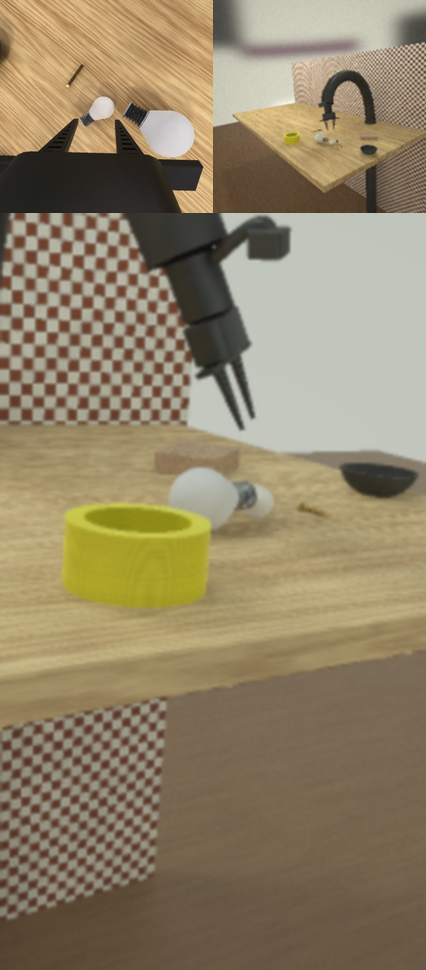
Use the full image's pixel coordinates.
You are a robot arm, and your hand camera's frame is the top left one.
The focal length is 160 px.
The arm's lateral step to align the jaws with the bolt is 4.2cm left.
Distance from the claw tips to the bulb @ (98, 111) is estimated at 6.0cm.
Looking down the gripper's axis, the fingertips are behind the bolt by 10.7cm.
